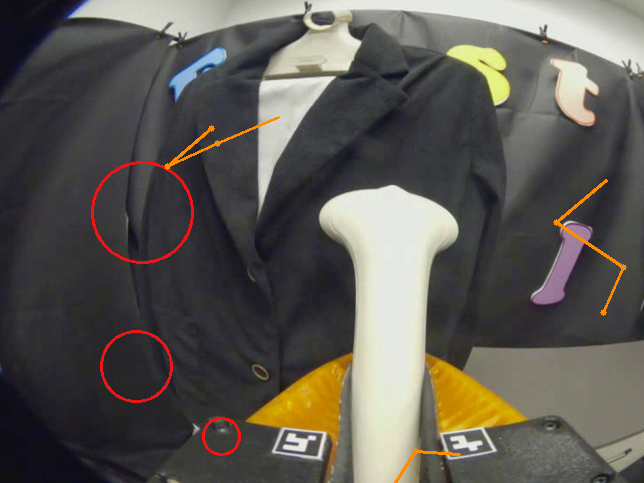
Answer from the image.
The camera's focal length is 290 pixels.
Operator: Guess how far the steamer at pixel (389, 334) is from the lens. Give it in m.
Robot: about 0.112 m
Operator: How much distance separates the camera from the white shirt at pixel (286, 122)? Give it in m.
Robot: about 0.274 m
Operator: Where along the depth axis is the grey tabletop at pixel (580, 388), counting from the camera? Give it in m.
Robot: about 0.237 m
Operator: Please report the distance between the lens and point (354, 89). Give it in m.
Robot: about 0.245 m
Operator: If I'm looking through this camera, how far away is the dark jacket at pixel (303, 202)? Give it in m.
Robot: about 0.267 m
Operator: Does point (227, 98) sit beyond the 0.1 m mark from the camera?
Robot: yes
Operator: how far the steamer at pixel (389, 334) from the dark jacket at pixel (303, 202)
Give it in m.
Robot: about 0.183 m
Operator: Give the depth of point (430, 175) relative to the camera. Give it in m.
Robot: about 0.241 m
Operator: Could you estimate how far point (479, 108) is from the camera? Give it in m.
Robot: about 0.236 m
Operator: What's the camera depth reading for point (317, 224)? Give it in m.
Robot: about 0.264 m
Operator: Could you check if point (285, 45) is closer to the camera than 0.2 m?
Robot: no
